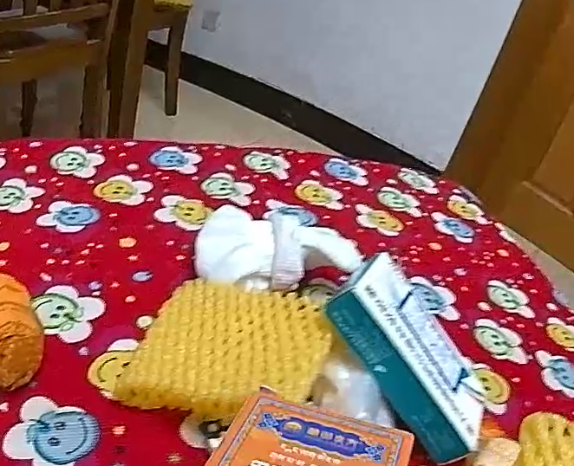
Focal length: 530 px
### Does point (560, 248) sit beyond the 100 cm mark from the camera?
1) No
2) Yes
2)

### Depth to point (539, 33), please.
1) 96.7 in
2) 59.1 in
2)

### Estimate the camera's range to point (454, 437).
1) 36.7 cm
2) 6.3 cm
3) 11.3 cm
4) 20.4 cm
4)

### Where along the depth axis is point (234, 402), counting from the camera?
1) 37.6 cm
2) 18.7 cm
2)

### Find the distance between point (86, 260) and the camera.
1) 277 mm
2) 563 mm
1)

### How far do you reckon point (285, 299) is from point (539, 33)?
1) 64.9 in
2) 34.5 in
1)

